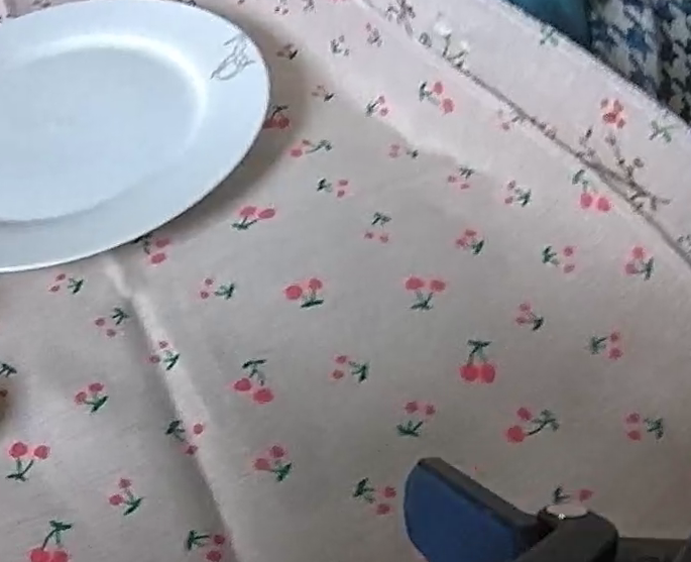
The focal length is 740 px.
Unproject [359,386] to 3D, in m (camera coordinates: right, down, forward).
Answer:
(0.005, 0.036, 0.254)

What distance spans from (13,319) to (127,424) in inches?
2.77

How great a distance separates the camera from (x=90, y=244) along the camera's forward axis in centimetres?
27.8

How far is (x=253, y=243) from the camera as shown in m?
0.293

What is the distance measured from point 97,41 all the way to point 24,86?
48mm

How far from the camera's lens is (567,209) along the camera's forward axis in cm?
28.8

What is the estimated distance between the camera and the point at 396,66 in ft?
1.082

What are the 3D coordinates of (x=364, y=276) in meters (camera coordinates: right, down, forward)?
(0.007, -0.002, 0.283)

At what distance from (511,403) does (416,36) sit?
15.7cm

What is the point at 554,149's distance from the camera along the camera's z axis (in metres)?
0.283

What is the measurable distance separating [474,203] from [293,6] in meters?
0.163

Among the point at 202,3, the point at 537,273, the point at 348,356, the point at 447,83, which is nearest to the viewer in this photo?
the point at 348,356

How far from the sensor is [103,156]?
325mm

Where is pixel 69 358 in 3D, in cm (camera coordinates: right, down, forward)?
(-9.8, 2.8, 25.6)

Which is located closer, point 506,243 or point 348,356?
point 348,356

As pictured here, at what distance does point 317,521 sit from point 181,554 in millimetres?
42

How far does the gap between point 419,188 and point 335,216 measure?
0.127ft

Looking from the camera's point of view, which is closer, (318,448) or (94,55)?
(318,448)

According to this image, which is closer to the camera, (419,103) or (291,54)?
(419,103)

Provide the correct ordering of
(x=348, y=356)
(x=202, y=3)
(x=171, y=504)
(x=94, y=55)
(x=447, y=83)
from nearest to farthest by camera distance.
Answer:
(x=171, y=504)
(x=348, y=356)
(x=447, y=83)
(x=94, y=55)
(x=202, y=3)

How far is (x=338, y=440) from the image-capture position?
0.785ft

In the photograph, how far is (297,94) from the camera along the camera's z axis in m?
0.361

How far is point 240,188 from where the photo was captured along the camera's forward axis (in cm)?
31.5
